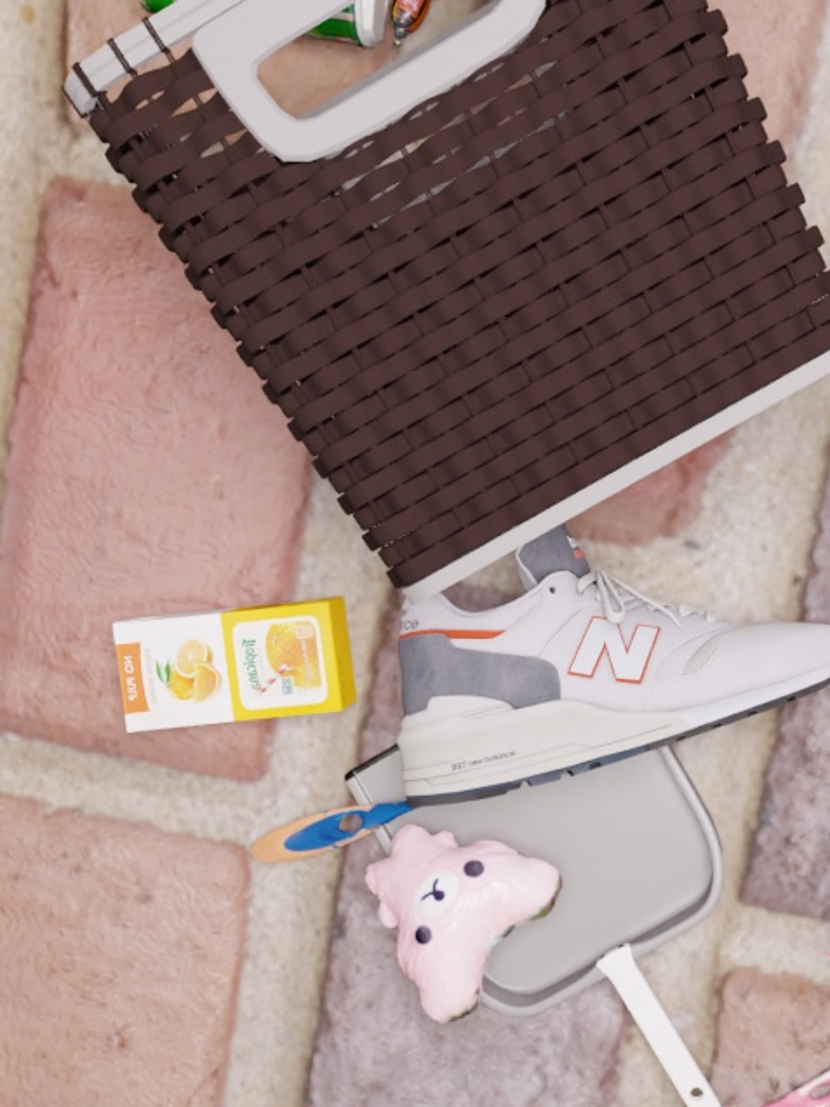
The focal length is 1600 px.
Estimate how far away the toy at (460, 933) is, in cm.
83.5
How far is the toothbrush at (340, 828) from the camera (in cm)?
86.1
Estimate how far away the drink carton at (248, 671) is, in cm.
85.6
